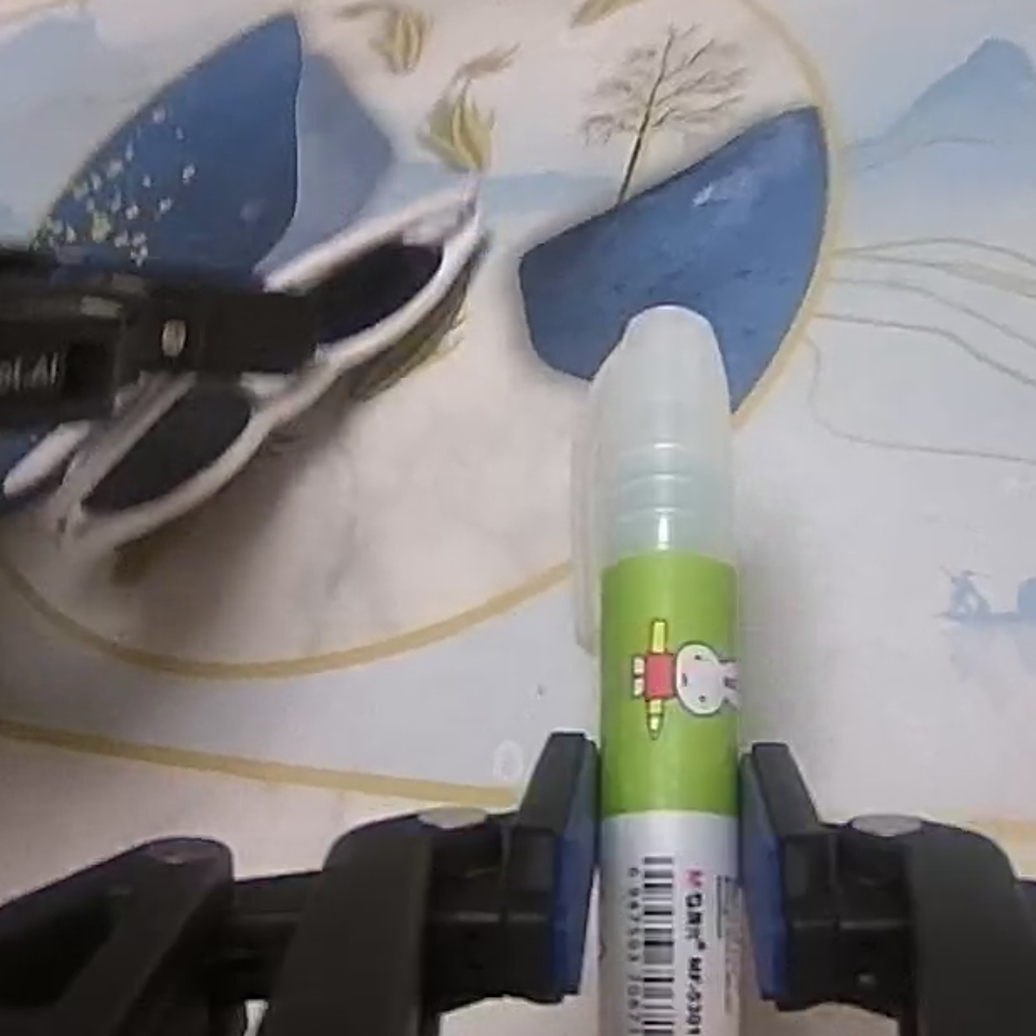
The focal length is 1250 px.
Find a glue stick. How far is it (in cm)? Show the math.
Position in the image: (657, 455)
Edges: (600, 711), (736, 708)
Apparent span = sqrt((736 - 600)^2 + (711 - 708)^2) = 136 px
Physical span: about 1.6 cm
Distance from the camera = focal length * physical span / apparent span = 1250 * 1.6 / 136 = 14.7 cm
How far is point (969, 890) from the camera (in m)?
0.09
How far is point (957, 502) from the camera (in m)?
0.23
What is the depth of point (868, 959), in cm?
9.6
